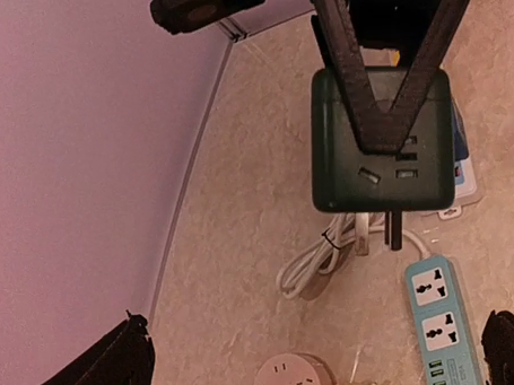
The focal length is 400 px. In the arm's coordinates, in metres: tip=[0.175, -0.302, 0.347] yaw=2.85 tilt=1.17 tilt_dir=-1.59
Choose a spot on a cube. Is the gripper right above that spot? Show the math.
Cube: at (383, 191)
Spot straight below the gripper: (501, 362)
Gap right in the image ≈ 0.011 m (measured parallel to the ground, though from here the point appears left of the landing spot)
Gap up in the image ≈ 0.057 m
Image right, in the arm's axes = (cos(yaw), sin(yaw)) = (cos(2.85), sin(2.85)) = (-0.958, 0.287)
Image up, in the arm's axes = (-sin(yaw), cos(yaw)) = (-0.287, -0.958)
Move = gap right × image right + gap up × image up = 0.011 × (-0.958, 0.287) + 0.057 × (-0.287, -0.958) = (-0.027, -0.051) m
Goal = tip + move = (0.175, -0.302) + (-0.027, -0.051) = (0.148, -0.353) m
Distance to move = √((-0.027)² + (-0.051)²) = 0.058 m
Lined up (within 0.02 m)? 0.058 ≥ 0.02, so no
